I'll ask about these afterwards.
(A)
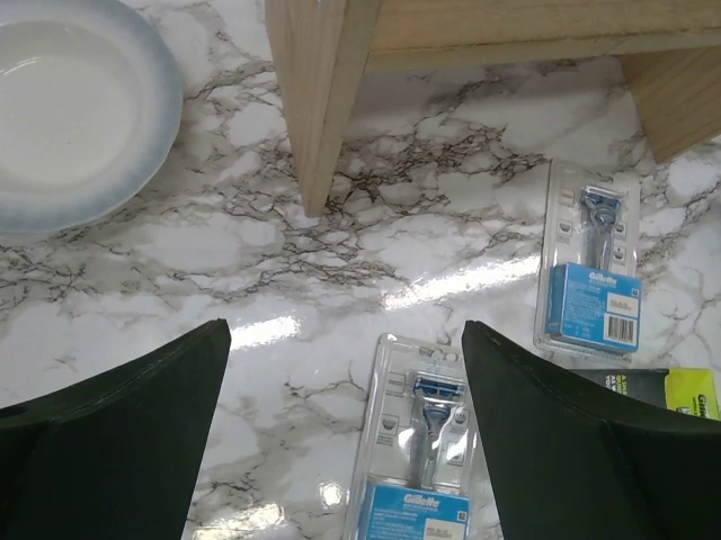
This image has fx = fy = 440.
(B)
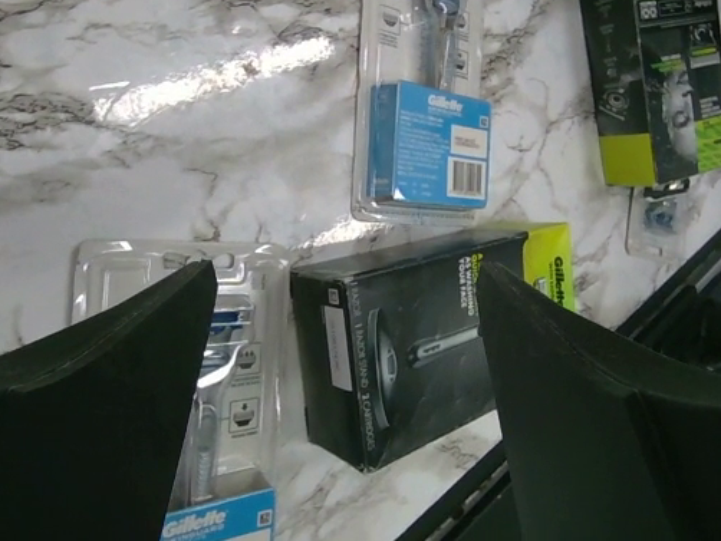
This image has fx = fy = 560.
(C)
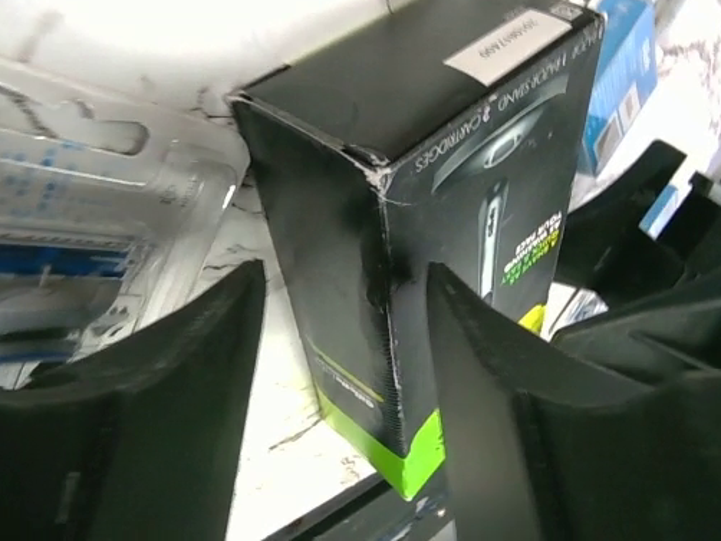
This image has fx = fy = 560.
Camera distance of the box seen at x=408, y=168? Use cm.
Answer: 12.4 centimetres.
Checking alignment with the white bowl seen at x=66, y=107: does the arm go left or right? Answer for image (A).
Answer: Left.
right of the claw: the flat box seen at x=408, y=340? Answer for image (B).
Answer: Yes.
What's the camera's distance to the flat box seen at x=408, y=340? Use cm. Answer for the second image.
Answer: 28.4 centimetres.
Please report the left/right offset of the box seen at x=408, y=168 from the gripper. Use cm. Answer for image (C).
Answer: 1.5 centimetres to the right.
